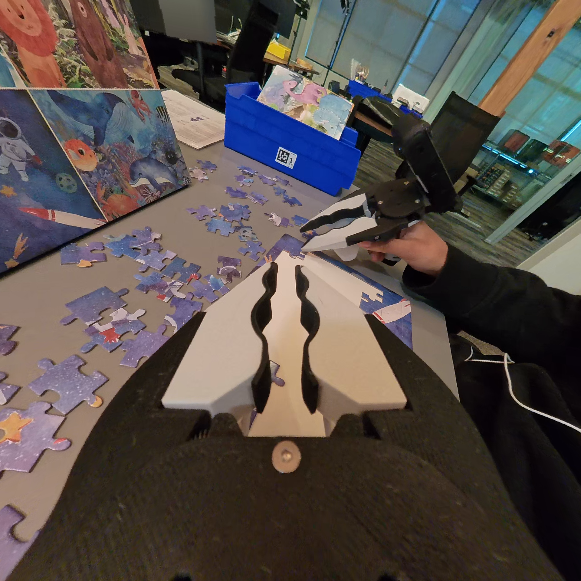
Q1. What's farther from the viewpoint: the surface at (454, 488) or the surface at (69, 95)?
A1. The surface at (69, 95)

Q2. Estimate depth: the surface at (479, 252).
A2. About 2990mm

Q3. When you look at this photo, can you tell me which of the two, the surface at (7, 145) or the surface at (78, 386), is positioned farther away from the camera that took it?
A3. The surface at (7, 145)

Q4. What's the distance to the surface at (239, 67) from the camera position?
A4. About 1784mm

